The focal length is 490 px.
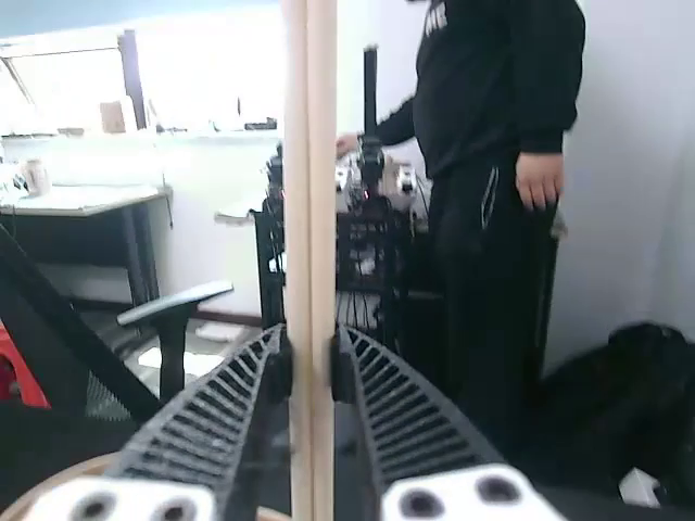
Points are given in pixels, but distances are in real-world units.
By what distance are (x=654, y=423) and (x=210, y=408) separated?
3.967ft

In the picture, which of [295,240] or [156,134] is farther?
[156,134]

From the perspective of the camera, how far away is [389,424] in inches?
3.60

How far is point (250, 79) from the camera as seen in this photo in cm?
173.1

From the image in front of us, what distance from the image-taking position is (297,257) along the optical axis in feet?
0.401

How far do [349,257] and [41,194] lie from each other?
1.313m

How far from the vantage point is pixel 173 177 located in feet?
6.048

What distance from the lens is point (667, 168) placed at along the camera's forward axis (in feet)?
4.008

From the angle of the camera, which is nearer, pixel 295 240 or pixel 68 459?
pixel 295 240

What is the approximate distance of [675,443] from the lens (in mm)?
983

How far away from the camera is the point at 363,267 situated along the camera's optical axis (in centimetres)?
107.7

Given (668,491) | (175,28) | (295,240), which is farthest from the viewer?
(175,28)

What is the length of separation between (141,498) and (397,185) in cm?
112.0

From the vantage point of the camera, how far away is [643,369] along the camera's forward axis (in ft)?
3.520

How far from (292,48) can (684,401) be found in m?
1.181

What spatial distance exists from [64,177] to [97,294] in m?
0.481

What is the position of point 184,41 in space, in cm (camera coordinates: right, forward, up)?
(-56.0, 176.4, 75.5)

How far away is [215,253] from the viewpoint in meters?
1.894

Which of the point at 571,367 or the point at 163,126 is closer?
the point at 571,367

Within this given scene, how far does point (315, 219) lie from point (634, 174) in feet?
4.536

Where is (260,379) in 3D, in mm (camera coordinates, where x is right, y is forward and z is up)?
(-17, 103, -26)

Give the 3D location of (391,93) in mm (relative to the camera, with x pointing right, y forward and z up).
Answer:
(160, 1570, 508)

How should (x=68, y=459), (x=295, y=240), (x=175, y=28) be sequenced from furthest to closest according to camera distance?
(x=175, y=28)
(x=68, y=459)
(x=295, y=240)
